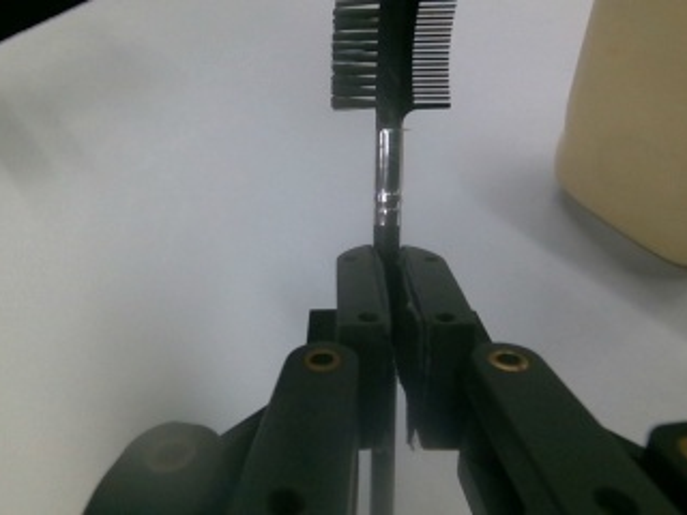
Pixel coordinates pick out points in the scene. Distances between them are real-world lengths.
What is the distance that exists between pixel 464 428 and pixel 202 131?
0.895 feet

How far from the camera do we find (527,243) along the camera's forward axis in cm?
21.3

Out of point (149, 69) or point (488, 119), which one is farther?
point (149, 69)

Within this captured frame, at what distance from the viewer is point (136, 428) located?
0.20 meters

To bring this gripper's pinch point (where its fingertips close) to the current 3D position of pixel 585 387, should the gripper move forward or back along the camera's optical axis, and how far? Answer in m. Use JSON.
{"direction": "forward", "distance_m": 0.062}

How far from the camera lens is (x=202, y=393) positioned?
0.20 m

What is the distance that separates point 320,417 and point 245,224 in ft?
0.66

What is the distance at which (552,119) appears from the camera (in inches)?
9.90

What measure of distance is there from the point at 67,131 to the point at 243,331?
0.22 metres

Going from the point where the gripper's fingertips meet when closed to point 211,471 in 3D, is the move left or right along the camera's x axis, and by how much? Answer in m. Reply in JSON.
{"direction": "left", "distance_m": 0.024}

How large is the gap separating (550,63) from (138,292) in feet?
0.88

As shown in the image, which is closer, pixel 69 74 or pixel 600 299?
pixel 600 299

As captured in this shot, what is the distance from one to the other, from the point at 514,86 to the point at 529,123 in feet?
0.11

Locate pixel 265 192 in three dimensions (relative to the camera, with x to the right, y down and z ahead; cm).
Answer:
(-4.4, -3.7, 26.1)

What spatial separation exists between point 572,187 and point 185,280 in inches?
7.55

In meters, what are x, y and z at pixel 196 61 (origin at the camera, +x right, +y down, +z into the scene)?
(-0.110, -0.147, 0.348)

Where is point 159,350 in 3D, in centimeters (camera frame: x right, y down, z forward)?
(-8.5, 4.3, 21.7)

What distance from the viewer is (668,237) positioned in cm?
18.0

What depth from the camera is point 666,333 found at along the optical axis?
18.0 centimetres

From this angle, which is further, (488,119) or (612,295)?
(488,119)

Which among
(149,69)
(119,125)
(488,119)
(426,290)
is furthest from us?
(149,69)

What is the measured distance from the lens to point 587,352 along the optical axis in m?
0.18

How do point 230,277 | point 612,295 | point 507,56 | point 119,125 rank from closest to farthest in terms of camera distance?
point 612,295 → point 230,277 → point 507,56 → point 119,125

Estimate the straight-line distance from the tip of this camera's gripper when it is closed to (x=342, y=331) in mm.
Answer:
38

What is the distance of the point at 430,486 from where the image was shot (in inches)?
6.54

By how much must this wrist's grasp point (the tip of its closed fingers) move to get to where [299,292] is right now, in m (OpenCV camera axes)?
(-0.030, 0.011, 0.108)

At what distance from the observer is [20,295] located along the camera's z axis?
25.1cm
